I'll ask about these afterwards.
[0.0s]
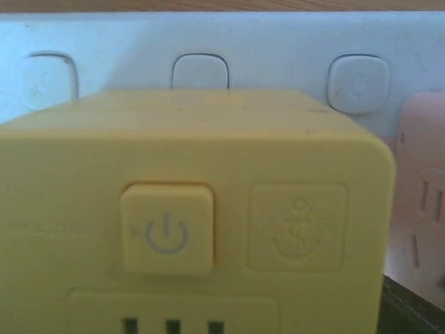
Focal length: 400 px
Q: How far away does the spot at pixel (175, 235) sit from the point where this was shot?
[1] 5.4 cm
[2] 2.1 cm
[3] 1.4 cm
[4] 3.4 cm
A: [1]
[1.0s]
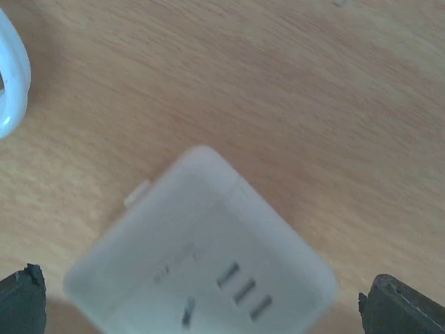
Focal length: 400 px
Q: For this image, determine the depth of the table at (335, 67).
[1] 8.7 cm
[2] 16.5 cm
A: [2]
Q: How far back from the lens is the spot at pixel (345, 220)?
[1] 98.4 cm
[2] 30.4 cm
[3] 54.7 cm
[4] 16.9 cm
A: [4]
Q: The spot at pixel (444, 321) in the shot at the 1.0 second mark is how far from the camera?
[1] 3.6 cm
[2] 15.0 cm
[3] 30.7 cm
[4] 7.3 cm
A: [4]
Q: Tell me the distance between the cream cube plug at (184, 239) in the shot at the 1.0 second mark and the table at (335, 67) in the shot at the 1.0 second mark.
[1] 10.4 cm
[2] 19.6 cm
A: [1]
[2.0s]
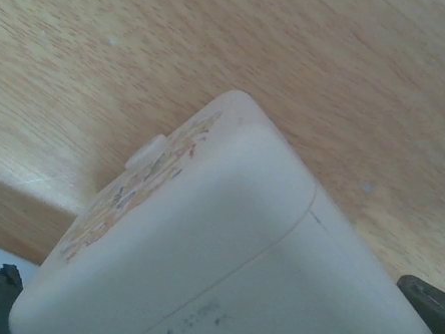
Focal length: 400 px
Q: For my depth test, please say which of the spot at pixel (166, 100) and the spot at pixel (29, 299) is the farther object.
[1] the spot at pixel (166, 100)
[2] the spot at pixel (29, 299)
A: [1]
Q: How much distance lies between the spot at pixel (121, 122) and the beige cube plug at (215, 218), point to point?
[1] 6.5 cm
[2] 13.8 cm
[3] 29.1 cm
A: [1]
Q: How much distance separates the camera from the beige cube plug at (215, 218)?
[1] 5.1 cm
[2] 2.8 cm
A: [1]
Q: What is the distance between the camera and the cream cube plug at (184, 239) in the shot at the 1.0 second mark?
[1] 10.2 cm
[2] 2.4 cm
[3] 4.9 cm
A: [1]
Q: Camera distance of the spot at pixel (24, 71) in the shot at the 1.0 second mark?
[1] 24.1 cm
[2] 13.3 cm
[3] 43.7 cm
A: [2]
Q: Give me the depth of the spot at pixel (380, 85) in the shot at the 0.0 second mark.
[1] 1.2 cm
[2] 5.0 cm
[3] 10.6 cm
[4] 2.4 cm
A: [3]
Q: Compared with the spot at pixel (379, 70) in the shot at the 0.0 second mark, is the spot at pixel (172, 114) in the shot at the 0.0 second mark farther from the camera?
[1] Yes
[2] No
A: [2]
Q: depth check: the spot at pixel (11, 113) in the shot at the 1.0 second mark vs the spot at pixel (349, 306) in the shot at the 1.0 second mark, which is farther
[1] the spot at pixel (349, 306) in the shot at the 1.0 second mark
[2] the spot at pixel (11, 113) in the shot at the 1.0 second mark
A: [1]
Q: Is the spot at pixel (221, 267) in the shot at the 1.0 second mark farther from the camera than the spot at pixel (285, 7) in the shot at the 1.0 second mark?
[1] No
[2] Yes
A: [1]
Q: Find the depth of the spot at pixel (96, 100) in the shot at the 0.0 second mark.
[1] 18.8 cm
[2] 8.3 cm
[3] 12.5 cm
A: [2]
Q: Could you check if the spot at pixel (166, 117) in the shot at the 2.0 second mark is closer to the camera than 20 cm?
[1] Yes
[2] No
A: [1]
